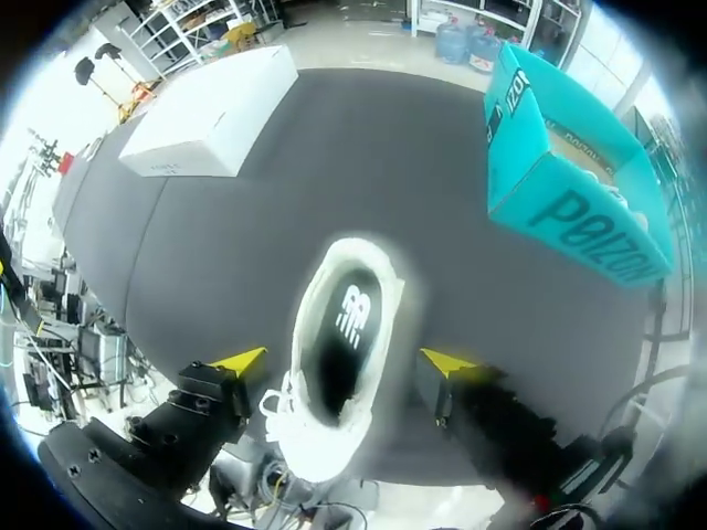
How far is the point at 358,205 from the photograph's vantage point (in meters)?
0.30

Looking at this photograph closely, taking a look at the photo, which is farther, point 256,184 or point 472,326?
point 256,184

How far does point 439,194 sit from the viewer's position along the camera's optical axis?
0.942 feet

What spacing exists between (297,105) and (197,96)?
0.21m

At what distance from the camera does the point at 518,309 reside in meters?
0.24

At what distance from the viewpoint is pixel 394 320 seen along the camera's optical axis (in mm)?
265

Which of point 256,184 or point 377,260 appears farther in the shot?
point 256,184

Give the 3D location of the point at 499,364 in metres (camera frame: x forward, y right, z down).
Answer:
(0.234, 0.198, 0.126)

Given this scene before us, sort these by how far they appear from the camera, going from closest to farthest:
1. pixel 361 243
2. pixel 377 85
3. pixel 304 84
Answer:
pixel 361 243, pixel 377 85, pixel 304 84

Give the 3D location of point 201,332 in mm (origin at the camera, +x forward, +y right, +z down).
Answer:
(297, -221, 100)

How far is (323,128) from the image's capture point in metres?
0.34

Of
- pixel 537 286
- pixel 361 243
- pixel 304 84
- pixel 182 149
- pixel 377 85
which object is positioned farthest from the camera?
pixel 304 84

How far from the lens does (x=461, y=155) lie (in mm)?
294

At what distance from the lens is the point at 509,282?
0.827 ft

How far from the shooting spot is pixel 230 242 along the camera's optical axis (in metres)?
0.32

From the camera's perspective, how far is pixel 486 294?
255mm

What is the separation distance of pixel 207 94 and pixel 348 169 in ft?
1.05

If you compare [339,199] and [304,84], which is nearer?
[339,199]

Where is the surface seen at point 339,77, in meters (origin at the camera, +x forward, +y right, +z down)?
(0.363, -0.014, -0.391)

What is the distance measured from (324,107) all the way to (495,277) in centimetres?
39.0

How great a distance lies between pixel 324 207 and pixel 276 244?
0.267ft

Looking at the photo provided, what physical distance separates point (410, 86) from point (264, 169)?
12.45 inches

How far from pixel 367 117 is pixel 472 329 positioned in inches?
13.99
